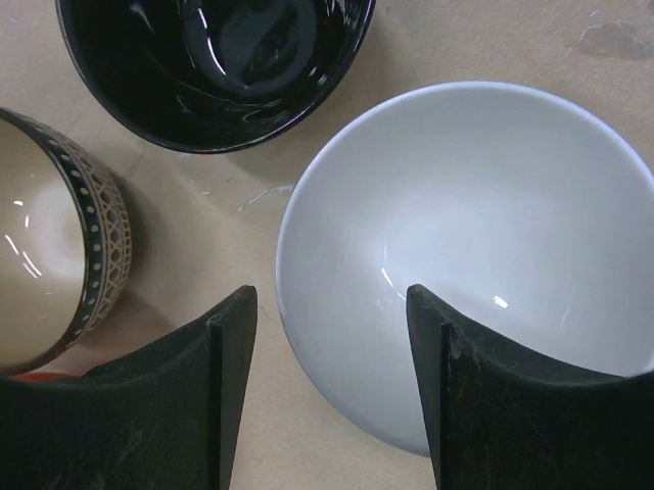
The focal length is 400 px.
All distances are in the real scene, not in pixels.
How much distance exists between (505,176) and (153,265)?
0.17 metres

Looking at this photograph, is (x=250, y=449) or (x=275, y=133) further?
(x=250, y=449)

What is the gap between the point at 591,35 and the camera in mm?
162

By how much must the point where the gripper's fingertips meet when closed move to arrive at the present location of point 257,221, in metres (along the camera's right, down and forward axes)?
(-0.037, -0.030, 0.048)

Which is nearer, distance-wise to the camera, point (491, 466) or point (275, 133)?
point (491, 466)

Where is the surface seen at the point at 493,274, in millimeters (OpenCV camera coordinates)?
(64, 10, 161)

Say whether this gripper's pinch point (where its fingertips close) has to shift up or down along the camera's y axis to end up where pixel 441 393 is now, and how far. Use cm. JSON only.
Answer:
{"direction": "down", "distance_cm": 2.0}

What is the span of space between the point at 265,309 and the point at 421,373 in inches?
3.96

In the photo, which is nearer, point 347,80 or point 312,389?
point 347,80

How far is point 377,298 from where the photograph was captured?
0.541ft

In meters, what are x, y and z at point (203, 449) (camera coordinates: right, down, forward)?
(-0.029, 0.044, 0.088)

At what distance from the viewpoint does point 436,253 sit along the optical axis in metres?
0.17

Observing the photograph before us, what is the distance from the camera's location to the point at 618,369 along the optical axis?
0.400 ft

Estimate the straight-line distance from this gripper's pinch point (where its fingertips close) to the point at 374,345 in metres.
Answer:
0.03

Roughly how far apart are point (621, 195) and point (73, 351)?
0.27 metres

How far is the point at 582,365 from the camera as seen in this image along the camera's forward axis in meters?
0.13

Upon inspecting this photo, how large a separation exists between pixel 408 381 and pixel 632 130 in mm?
138

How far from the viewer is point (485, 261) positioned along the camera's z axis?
6.35 inches

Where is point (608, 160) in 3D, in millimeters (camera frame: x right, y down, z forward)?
(78, -25, 112)

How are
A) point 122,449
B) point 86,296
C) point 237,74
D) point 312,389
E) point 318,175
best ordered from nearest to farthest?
point 122,449 < point 318,175 < point 86,296 < point 237,74 < point 312,389

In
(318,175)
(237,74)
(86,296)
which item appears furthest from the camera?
(237,74)

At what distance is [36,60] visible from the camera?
208mm

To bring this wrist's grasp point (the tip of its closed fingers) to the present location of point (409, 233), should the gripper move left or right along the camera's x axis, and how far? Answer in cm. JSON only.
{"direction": "right", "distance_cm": 3.2}

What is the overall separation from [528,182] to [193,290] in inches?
6.45

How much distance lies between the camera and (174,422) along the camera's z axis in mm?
72

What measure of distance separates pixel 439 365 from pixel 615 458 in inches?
2.29

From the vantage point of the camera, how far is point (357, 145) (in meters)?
0.13
